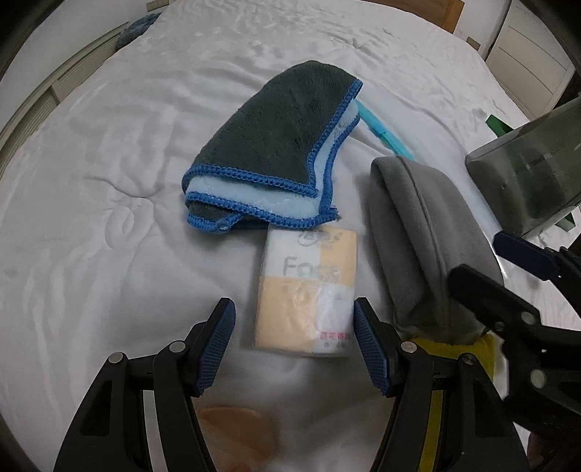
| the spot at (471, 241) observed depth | 107 millimeters. |
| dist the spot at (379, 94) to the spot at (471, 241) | 215 millimeters. |
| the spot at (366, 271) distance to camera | 133 millimeters. |
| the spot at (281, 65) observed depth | 239 millimeters. |
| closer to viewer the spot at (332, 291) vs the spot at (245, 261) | The spot at (332, 291). |
